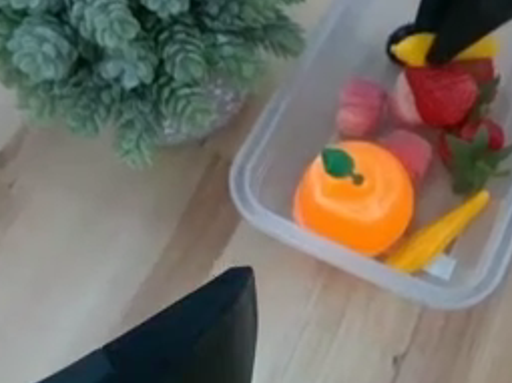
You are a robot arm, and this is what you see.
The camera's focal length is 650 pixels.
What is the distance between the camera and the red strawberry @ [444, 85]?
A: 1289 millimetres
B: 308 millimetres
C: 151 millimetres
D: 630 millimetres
B
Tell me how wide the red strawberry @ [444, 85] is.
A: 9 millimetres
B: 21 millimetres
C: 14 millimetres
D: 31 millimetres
D
